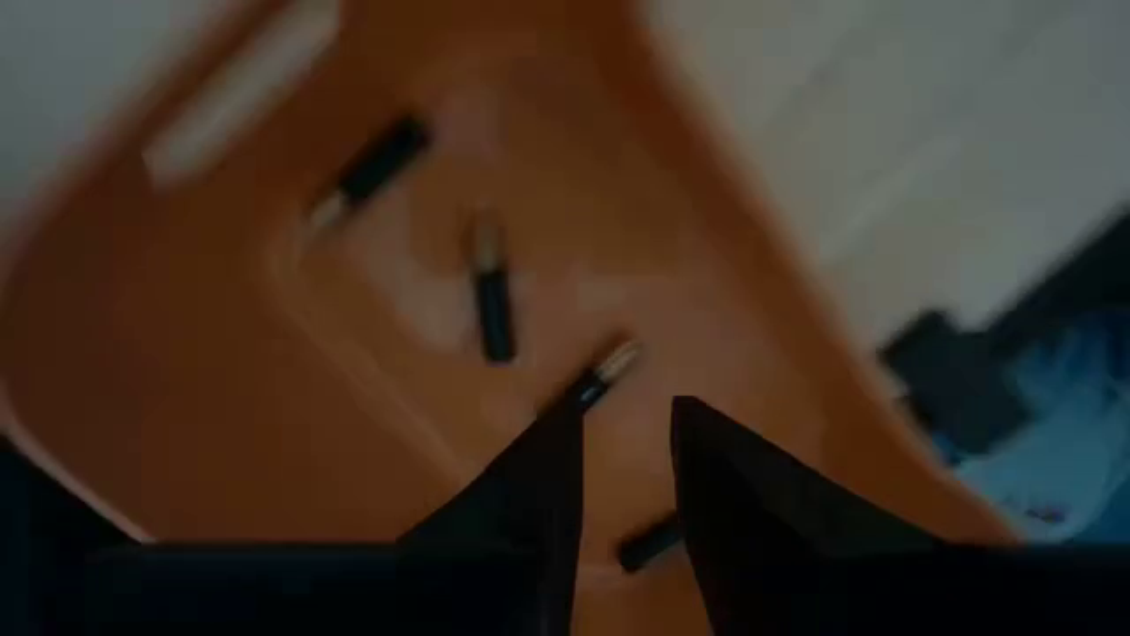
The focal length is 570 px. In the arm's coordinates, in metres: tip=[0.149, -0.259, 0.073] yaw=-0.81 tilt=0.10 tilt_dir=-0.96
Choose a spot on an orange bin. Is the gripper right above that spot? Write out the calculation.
Orange bin: pixel (210, 389)
Where the gripper would land: (577, 295)
Gap right in the picture ≈ -0.098 m
Gap up in the picture ≈ -0.010 m
Picture right, in the arm's axes = (cos(yaw), sin(yaw)) = (cos(-0.81), sin(-0.81)) = (0.689, -0.724)
Picture up, in the arm's axes = (-sin(yaw), cos(yaw)) = (0.724, 0.689)
Move = gap right × picture right + gap up × picture up = -0.098 × (0.689, -0.724) + (-0.010) × (0.724, 0.689) = (-0.075, 0.064) m
New position = tip + move = (0.149, -0.259) + (-0.075, 0.064) = (0.074, -0.195) m
Distance to move = √((-0.075)² + 0.064²) = 0.099 m
Lined up (within 0.02 m)? 0.099 ≥ 0.02, so no
